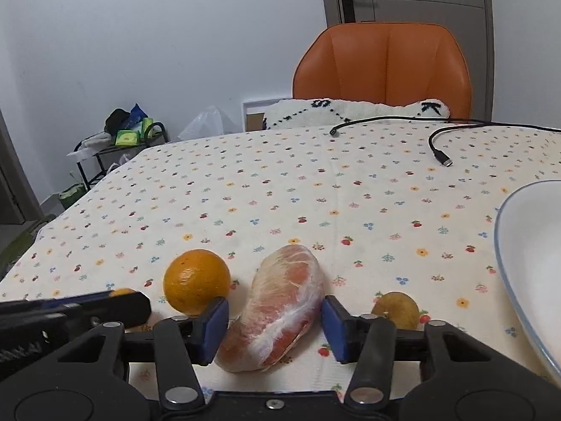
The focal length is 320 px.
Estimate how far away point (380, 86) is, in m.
0.747
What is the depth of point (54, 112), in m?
1.778
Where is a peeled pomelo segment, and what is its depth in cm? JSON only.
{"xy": [286, 295], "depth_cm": 13.5}
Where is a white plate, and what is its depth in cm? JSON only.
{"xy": [535, 234], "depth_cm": 15.6}
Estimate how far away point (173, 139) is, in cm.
179.2
